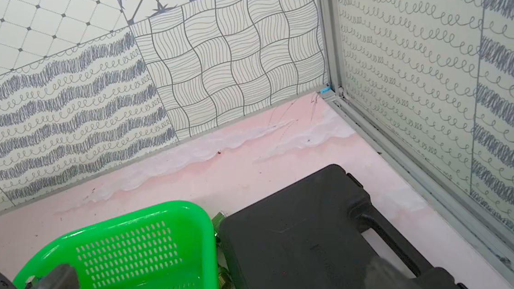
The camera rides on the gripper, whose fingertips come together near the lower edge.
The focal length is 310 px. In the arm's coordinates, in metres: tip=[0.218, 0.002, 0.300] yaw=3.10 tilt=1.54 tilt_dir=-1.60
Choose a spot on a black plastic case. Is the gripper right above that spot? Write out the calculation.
Black plastic case: at (299, 252)
Spot straight below the gripper: below the image
Gap right in the image ≈ 0.020 m
Gap up in the image ≈ 0.164 m
Image right, in the arm's axes = (cos(yaw), sin(yaw)) = (cos(3.10), sin(3.10)) = (-0.999, 0.042)
Image up, in the arm's axes = (-sin(yaw), cos(yaw)) = (-0.042, -0.999)
Move = gap right × image right + gap up × image up = 0.020 × (-0.999, 0.042) + 0.164 × (-0.042, -0.999) = (-0.027, -0.163) m
Goal = tip + move = (0.218, 0.002) + (-0.027, -0.163) = (0.191, -0.161) m
Length of the move = √((-0.027)² + (-0.163)²) = 0.165 m
Lined up (within 0.02 m)? 0.165 ≥ 0.02, so no
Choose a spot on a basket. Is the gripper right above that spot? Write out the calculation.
Basket: at (144, 260)
Spot straight below the gripper: below the image
Gap right in the image ≈ -0.189 m
Gap up in the image ≈ 0.215 m
Image right, in the arm's axes = (cos(yaw), sin(yaw)) = (cos(3.10), sin(3.10)) = (-0.999, 0.042)
Image up, in the arm's axes = (-sin(yaw), cos(yaw)) = (-0.042, -0.999)
Move = gap right × image right + gap up × image up = -0.189 × (-0.999, 0.042) + 0.215 × (-0.042, -0.999) = (0.180, -0.223) m
Goal = tip + move = (0.218, 0.002) + (0.180, -0.223) = (0.398, -0.221) m
Length of the move = √(0.180² + (-0.223)²) = 0.287 m
Lined up (within 0.02 m)? 0.287 ≥ 0.02, so no
